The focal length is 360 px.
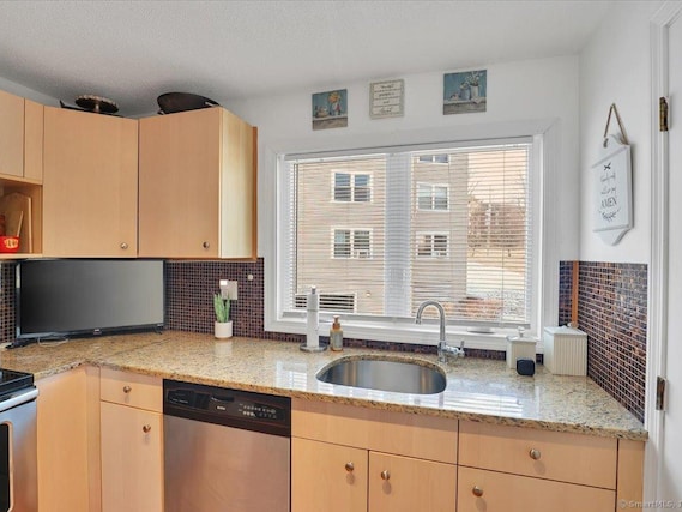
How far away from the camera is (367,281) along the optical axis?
6.78 ft

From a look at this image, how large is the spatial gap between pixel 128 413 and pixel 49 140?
1.42m

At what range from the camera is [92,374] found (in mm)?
1743

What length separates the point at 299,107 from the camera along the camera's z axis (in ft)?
6.94

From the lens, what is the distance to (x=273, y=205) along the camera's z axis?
7.15ft

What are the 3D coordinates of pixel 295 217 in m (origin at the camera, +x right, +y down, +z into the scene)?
(-0.28, -0.23, 2.20)

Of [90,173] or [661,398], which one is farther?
[90,173]

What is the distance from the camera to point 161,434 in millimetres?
1614

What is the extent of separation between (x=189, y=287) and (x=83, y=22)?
146 cm

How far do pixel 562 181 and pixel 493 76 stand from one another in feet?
2.03

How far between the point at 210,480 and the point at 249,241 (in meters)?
1.22

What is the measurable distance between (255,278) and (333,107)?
1.11 metres

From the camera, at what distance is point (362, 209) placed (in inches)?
81.3

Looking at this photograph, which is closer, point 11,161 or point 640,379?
point 640,379

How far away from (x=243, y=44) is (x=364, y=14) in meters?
0.57

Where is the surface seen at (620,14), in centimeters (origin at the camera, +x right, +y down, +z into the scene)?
(99, -86, 128)

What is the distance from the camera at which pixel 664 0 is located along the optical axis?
1010 mm

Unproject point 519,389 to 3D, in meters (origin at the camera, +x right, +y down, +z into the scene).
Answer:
(0.70, 0.52, 1.41)

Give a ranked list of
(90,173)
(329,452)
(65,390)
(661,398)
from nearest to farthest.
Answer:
1. (661,398)
2. (329,452)
3. (65,390)
4. (90,173)

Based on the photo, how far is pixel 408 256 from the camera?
1985 mm

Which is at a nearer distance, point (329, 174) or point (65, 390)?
point (65, 390)

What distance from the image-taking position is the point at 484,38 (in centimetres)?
157

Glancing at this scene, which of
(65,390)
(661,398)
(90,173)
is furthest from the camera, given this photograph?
(90,173)
